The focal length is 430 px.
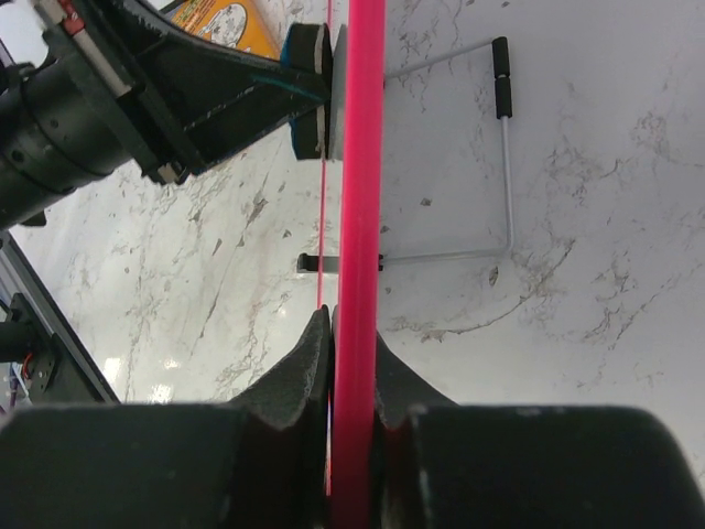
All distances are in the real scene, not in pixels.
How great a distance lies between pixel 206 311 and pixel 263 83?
0.289m

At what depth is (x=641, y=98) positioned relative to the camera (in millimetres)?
251

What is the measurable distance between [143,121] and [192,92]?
0.029m

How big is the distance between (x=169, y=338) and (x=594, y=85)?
464mm

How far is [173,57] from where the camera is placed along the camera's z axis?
0.211 m

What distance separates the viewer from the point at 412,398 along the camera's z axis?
8.3 cm

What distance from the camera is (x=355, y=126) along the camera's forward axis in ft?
0.261

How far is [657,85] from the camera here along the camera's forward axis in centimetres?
24.8

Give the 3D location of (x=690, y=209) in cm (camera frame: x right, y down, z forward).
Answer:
(18.7, -3.1, 23.4)

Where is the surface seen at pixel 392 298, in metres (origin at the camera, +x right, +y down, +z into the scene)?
(0.033, 0.025, 0.332)

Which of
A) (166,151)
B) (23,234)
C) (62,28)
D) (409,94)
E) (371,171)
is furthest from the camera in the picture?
(23,234)

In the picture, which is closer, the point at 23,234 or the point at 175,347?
the point at 175,347

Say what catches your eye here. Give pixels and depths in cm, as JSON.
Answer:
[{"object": "eraser", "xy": [306, 46], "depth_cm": 23.1}]

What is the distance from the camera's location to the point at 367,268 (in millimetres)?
77

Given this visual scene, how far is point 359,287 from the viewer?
0.077 meters

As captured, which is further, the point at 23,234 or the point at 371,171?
the point at 23,234

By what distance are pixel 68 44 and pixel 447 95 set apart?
240mm

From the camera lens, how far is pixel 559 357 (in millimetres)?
264
